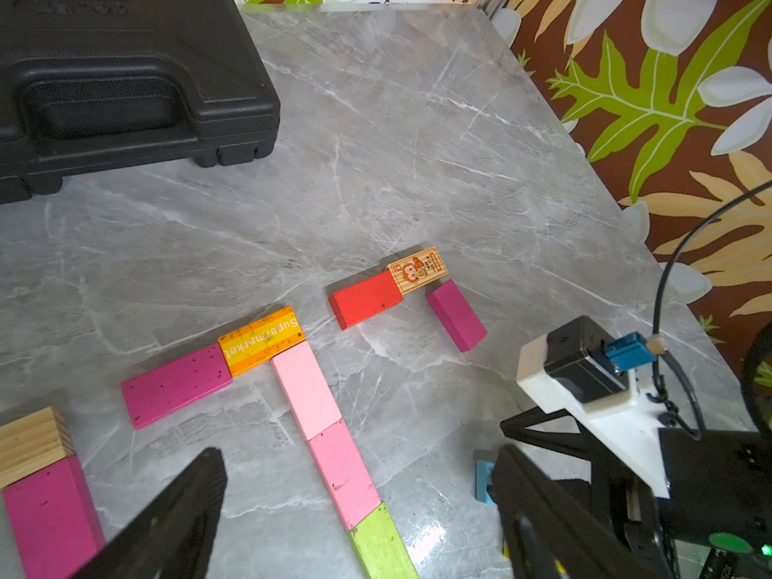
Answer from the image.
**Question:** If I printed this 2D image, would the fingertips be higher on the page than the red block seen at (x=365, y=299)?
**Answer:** No.

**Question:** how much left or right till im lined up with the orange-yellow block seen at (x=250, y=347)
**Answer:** Left: 7.8 cm.

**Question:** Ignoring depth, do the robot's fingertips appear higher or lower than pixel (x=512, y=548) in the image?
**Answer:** Higher.

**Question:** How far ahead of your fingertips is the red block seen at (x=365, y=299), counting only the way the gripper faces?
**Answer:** 18.5 cm.

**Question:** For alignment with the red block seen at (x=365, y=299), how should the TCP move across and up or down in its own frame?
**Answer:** Right: 0.7 cm / down: 5.6 cm.

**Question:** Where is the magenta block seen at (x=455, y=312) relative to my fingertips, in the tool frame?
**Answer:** Right: 9.1 cm / down: 8.0 cm / forward: 20.4 cm.

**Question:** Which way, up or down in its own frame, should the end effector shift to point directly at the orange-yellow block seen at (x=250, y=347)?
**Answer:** Down.

